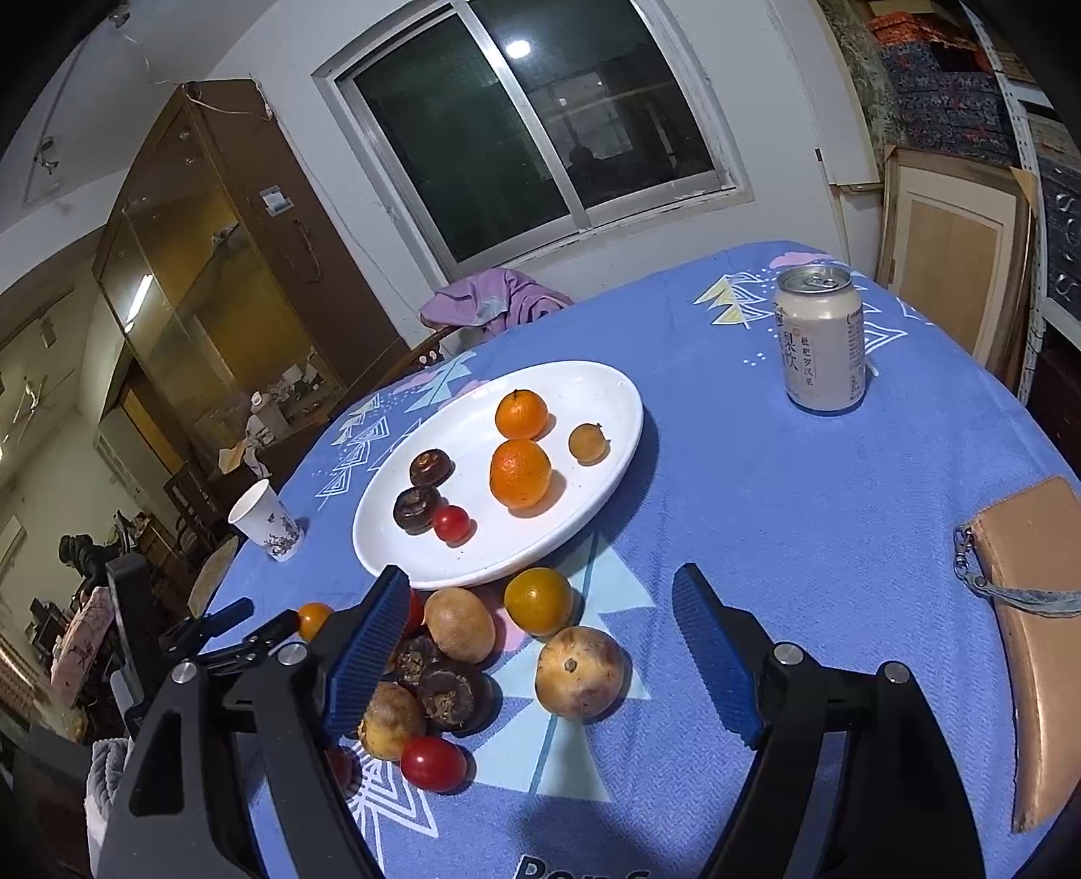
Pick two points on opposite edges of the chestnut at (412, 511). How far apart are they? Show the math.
Physical size: about 3.9 cm
Edge pixels: (404, 530), (425, 486)
Size in the image = sqrt((425 - 404)^2 + (530 - 486)^2) = 49 px
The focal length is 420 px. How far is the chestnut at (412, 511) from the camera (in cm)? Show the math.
Depth = focal length * physical size / size in the image = 420 * 3.9 / 49 = 33.4 cm
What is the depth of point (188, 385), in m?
1.372
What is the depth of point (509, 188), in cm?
125.9
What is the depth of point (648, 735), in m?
0.151
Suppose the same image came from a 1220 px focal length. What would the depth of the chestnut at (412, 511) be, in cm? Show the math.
Depth = focal length * physical size / size in the image = 1220 * 3.9 / 49 = 97.1 cm
